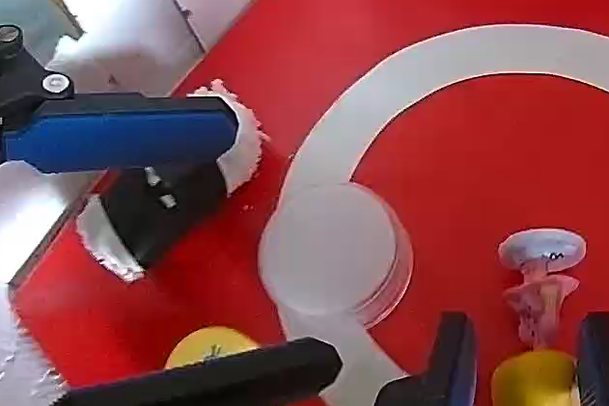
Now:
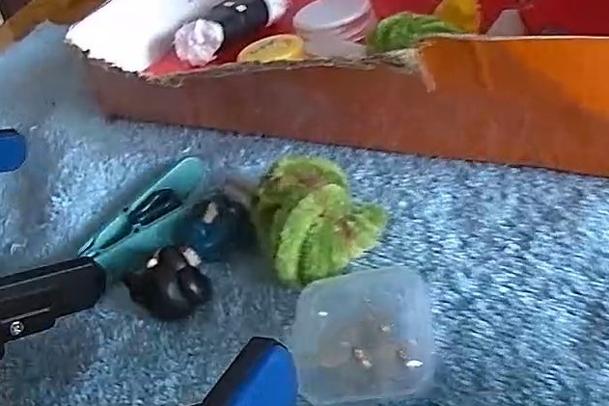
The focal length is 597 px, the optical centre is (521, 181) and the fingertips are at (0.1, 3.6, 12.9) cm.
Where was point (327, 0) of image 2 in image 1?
[332, 157]
